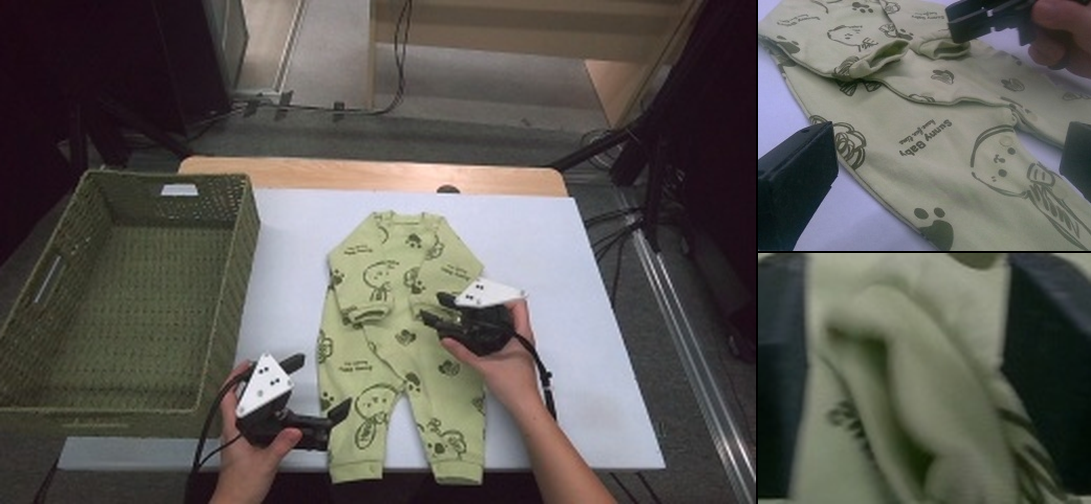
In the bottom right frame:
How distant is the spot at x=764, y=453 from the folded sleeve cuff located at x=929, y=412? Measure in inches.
Roughly 1.8 inches.
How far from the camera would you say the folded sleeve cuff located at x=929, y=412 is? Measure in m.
Looks like 0.118 metres.
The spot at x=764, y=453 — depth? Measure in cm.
Roughly 8.0 centimetres from the viewpoint.
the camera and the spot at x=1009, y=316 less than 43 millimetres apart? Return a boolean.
False
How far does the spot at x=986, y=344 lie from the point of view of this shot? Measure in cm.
That's 12.8 centimetres.
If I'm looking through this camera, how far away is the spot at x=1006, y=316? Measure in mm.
101 millimetres.
